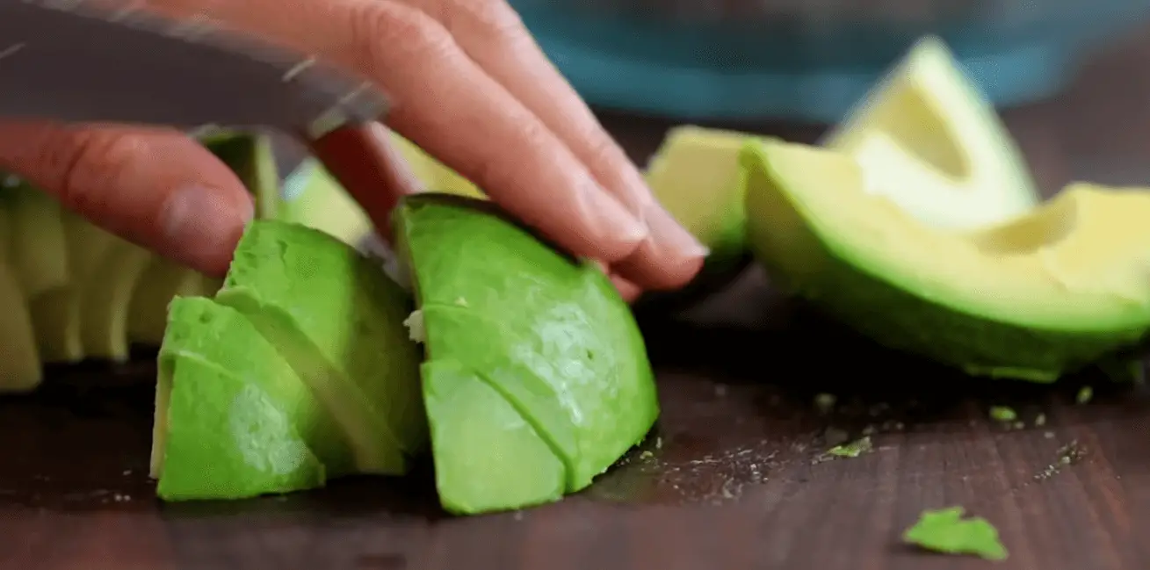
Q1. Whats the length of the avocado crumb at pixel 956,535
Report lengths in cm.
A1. 1.6 cm

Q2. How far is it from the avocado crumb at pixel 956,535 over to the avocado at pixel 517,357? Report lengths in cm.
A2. 7.6 cm

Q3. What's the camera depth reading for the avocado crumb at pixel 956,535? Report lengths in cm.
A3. 28.3 cm

